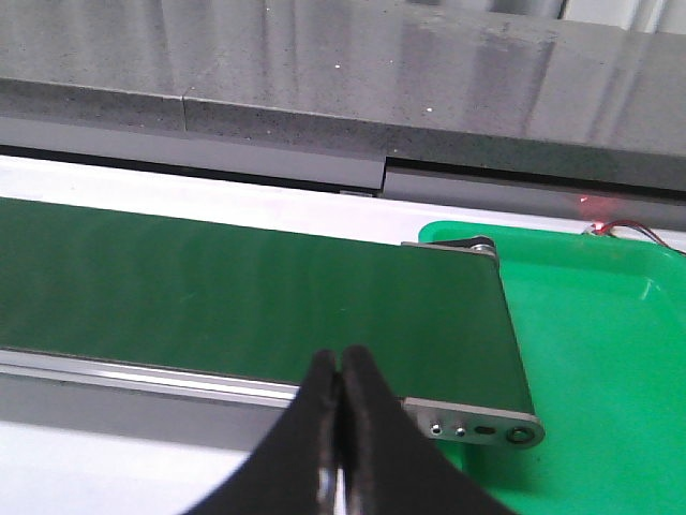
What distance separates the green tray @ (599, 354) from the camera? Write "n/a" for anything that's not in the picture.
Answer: 44.1 cm.
